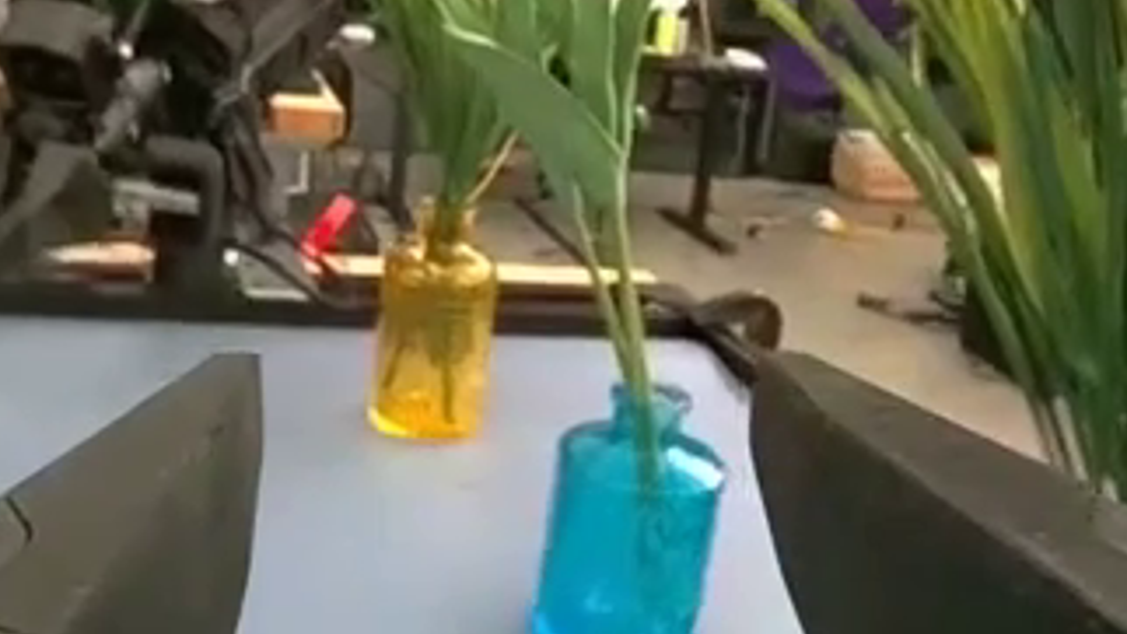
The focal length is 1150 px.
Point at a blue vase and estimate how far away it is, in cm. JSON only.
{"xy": [631, 502], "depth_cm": 41.3}
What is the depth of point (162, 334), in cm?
73.6
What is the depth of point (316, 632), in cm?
43.8
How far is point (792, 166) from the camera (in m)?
5.60
